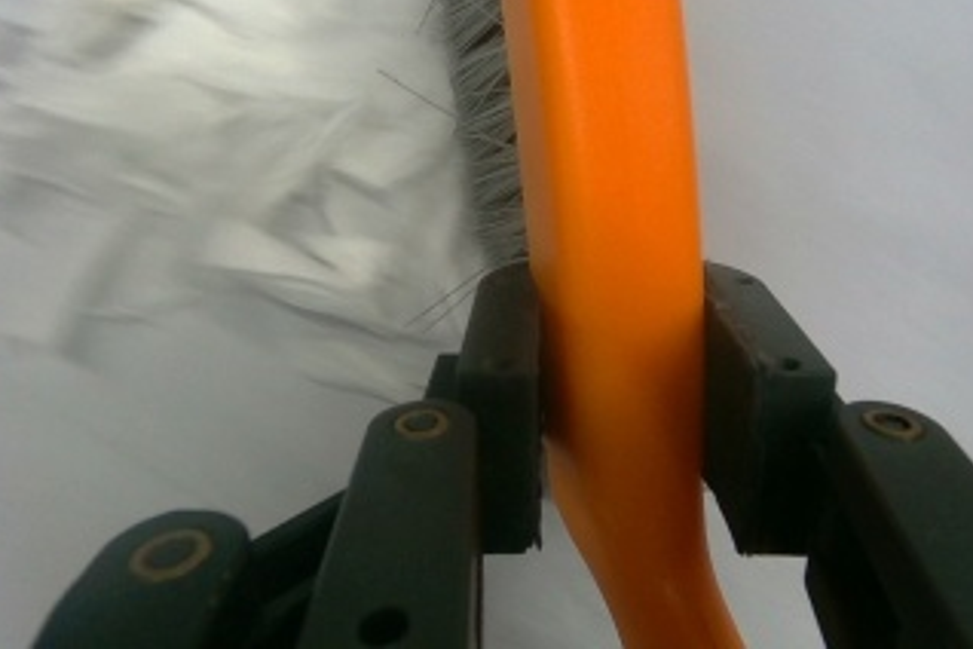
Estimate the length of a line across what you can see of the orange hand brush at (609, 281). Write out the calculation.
True size ~ 2.3 cm
Edges: (536, 289), (700, 273)
Apparent size = sqrt((700 - 536)**2 + (289 - 273)**2) = 165 px
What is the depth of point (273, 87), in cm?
16.1
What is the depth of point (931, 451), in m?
0.066
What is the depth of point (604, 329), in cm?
8.6
